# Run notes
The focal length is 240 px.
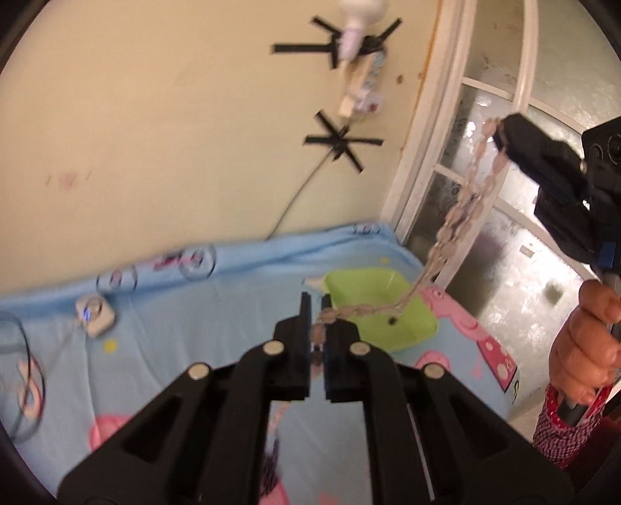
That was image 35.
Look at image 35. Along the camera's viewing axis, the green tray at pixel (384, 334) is 0.367 m out.
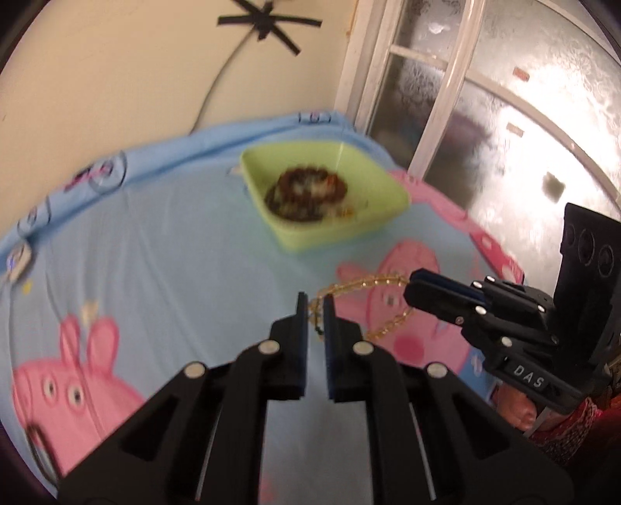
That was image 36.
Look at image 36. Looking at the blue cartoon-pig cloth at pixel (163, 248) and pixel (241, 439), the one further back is the blue cartoon-pig cloth at pixel (163, 248).
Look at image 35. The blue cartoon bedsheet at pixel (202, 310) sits 0.331 m from the camera.
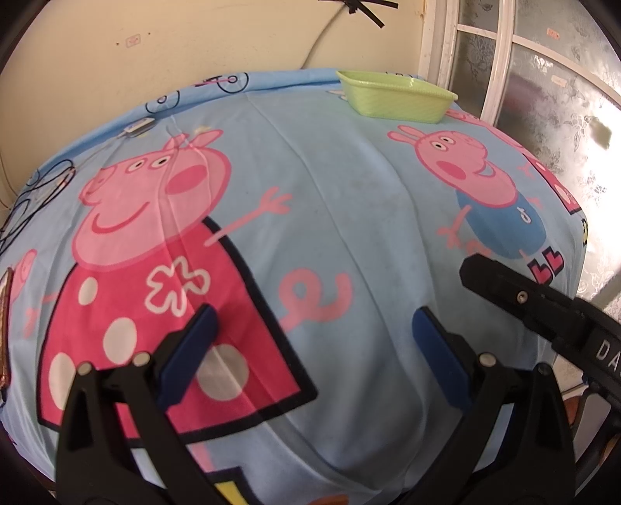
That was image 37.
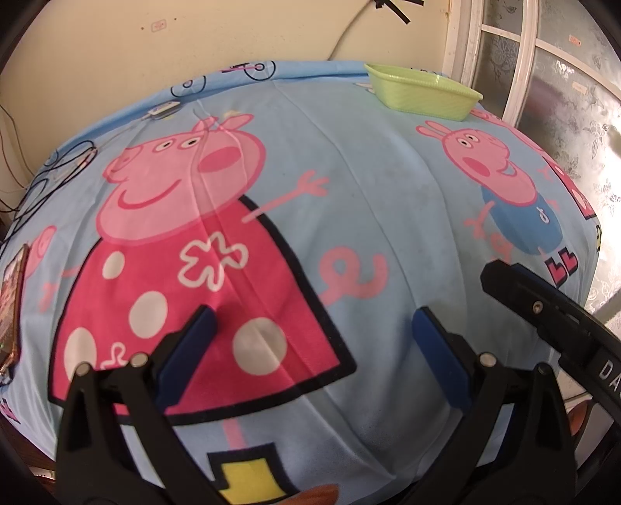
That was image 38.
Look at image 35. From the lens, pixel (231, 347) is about 0.297 m away.
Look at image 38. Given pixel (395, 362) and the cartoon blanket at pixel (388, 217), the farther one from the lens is the cartoon blanket at pixel (388, 217).
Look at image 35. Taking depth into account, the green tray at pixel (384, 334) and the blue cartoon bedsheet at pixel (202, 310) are 0.295 m apart.
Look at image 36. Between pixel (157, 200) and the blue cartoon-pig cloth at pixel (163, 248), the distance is 0.091 m.
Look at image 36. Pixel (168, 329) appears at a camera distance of 0.160 m.
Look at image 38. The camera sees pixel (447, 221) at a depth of 0.145 m.
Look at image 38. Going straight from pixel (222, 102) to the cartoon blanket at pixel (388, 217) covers 0.337 m.
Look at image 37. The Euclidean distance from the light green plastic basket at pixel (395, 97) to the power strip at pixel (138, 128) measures 0.429 m.
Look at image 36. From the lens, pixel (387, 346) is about 0.186 m away.
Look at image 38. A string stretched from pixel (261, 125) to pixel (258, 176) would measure 0.107 m.
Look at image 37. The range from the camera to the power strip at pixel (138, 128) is 0.309 m.
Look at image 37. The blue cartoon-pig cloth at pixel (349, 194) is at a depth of 0.167 m.
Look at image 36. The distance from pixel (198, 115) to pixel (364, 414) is 0.458 m.
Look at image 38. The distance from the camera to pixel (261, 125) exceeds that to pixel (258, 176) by 0.066 m.
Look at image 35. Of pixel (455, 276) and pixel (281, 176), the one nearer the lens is pixel (281, 176).
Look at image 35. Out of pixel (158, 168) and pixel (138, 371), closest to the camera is pixel (138, 371).
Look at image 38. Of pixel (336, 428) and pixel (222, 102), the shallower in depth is pixel (336, 428).
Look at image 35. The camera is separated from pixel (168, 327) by 0.287 m.
